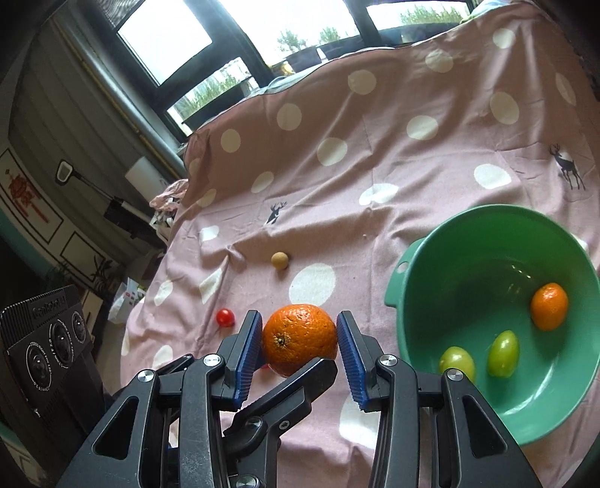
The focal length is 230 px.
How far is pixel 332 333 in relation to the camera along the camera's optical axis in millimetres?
113

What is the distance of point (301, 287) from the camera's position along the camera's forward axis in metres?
0.32

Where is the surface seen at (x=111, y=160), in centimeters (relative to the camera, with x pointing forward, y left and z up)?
(100.3, 118.4, 61.3)

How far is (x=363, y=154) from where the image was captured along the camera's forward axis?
15.75 inches

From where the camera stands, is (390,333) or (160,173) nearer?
(390,333)

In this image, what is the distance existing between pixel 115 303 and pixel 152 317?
0.66 metres

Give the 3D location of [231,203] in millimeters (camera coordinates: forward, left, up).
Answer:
(564, 173, 138)

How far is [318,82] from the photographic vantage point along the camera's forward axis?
43.2cm

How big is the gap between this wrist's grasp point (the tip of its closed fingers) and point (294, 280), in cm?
20.0

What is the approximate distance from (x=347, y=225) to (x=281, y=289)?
129 millimetres

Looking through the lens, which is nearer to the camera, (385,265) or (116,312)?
(385,265)

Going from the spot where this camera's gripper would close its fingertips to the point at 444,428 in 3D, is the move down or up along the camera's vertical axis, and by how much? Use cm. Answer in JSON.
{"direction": "down", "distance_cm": 1.9}

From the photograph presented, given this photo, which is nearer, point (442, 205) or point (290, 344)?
point (290, 344)

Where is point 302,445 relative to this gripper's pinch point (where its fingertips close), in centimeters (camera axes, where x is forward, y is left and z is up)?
(2.7, -0.1, -13.0)

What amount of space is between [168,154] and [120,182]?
1.508ft

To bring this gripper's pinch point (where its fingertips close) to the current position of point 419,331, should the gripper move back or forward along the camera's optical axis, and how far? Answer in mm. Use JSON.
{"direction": "forward", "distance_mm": 52}

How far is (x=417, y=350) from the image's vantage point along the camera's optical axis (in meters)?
0.17

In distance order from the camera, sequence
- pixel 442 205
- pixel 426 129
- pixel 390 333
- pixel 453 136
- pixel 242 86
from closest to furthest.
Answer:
1. pixel 390 333
2. pixel 442 205
3. pixel 453 136
4. pixel 426 129
5. pixel 242 86

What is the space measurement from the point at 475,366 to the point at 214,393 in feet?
0.72

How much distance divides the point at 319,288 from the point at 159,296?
400 mm

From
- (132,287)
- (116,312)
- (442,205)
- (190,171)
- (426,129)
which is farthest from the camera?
(132,287)

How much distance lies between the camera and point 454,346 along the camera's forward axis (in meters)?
0.17

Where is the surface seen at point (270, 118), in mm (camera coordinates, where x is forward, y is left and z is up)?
(503, 71, 350)

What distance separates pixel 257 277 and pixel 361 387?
1.018ft

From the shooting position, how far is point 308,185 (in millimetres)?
450

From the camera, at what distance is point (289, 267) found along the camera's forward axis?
348mm

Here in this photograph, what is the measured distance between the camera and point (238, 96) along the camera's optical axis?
1.02 metres
